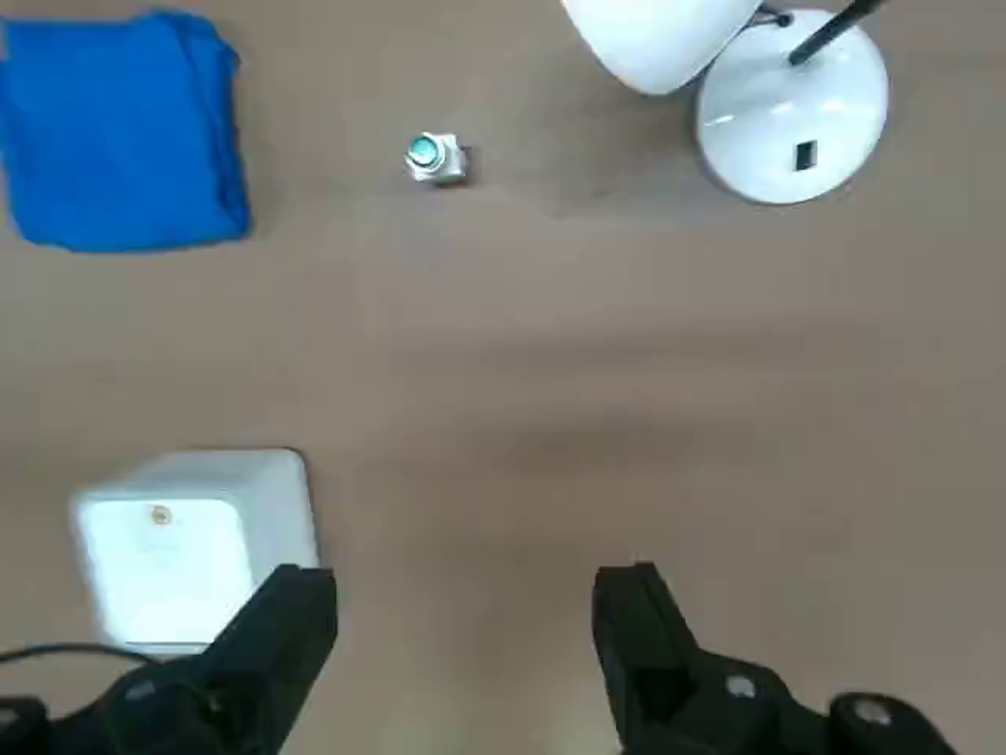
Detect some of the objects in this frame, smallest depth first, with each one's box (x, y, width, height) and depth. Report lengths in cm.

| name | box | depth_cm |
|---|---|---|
| white desk lamp | [564, 0, 324, 204] | 46.8 |
| white plastic box | [72, 450, 246, 204] | 48.6 |
| blue cloth | [0, 13, 250, 239] | 49.2 |

